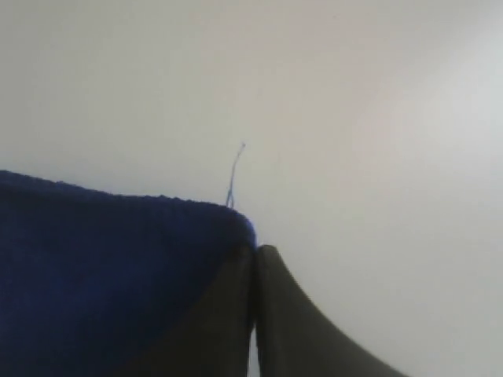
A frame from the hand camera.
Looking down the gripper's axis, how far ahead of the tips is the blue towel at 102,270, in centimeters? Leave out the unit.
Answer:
1.7
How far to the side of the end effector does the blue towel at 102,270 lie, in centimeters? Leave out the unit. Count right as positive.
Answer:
-5.4
